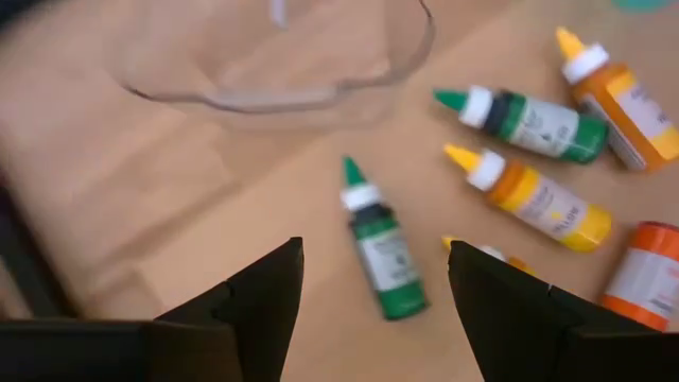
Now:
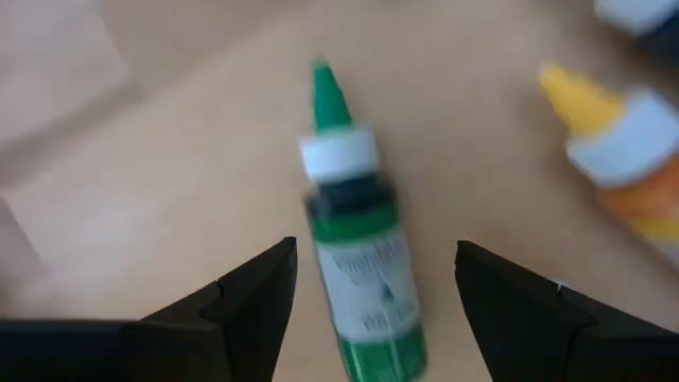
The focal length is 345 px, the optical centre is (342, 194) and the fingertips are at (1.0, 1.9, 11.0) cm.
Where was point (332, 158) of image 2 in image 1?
[359, 197]
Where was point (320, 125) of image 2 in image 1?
[351, 183]
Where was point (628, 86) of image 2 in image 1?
[482, 148]
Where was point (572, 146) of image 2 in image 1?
[468, 178]
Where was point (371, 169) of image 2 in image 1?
[378, 200]
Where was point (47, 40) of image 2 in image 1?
[179, 165]
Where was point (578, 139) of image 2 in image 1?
[469, 174]
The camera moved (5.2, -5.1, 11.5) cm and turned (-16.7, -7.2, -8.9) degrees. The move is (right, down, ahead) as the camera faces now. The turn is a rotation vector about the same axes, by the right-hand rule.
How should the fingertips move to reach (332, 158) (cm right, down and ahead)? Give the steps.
In image 1: (359, 197)
Lens distortion: small
With the camera's turn undone = (359, 197) rotated by (16.7, 7.2, 8.9) degrees = (412, 100)
Parallax in x = 412 - 332 = 80 px
Pixels from centre = 412 - 342 = 70 px
Depth = (focal length · move right - pixels from centre · move ahead) / parallax = (345 · 5.2 - 70 · 11.5) / 80 = (1794 - 805) / 80 = 989 / 80 = 12.4 cm
Right of the camera = (x - centre x) · depth / focal length = (332 - 342) · 12.4 / 345 = -0.4 cm
Down from the camera = (y - centre y) · depth / focal length = (158 - 194) · 12.4 / 345 = -1.3 cm
Offset = (right, down, depth) - fingertips = (-0.4, -1.3, 12.4) - (1.0, 1.9, 11.0) = (-1.4, -3.2, 1.4) cm
Would closing now pinch that exact spot? no
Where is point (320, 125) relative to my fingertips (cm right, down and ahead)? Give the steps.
In image 1: (351, 183)
Lens distortion: small
With the camera's turn undone = (351, 183) rotated by (16.7, 7.2, 8.9) degrees = (406, 83)
Parallax in x = 406 - 320 = 86 px
Pixels from centre = 406 - 342 = 64 px
Depth = (focal length · move right - pixels from centre · move ahead) / parallax = (345 · 5.2 - 64 · 11.5) / 86 = (1794 - 736) / 86 = 1058 / 86 = 12.3 cm
Right of the camera = (x - centre x) · depth / focal length = (320 - 342) · 12.3 / 345 = -0.8 cm
Down from the camera = (y - centre y) · depth / focal length = (125 - 194) · 12.3 / 345 = -2.5 cm
Offset = (right, down, depth) - fingertips = (-0.8, -2.5, 12.3) - (1.0, 1.9, 11.0) = (-1.8, -4.4, 1.3) cm
Would closing now pinch that exact spot? no
